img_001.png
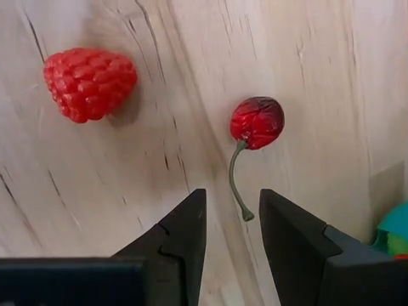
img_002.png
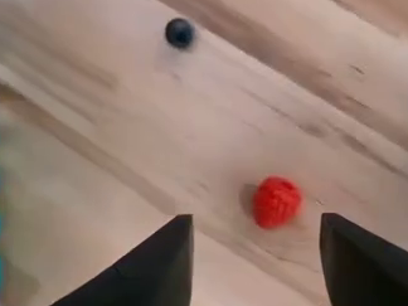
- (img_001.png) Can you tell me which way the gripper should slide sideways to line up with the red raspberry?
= left
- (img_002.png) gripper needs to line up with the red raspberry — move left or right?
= right
